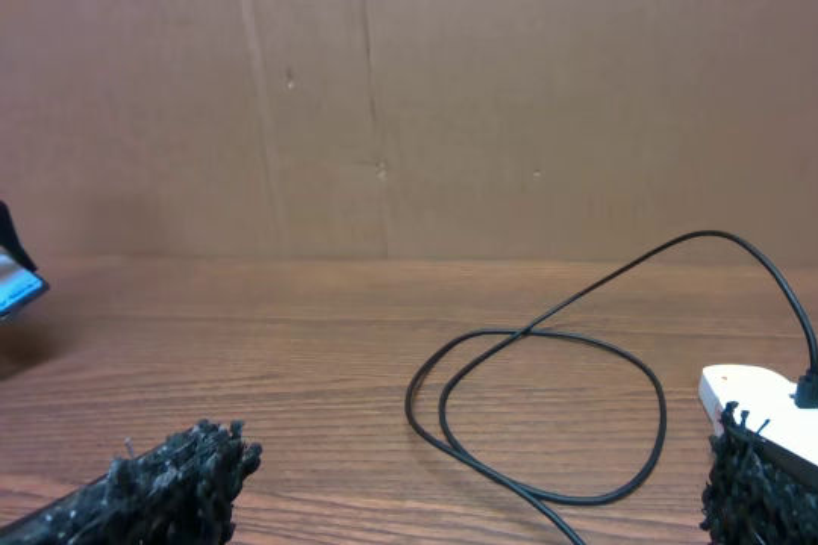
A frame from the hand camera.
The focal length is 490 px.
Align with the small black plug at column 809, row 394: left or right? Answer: right
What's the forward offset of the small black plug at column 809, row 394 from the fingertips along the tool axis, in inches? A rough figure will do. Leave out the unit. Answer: 6
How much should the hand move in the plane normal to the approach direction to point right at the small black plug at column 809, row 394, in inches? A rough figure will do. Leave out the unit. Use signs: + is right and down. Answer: 8, 4
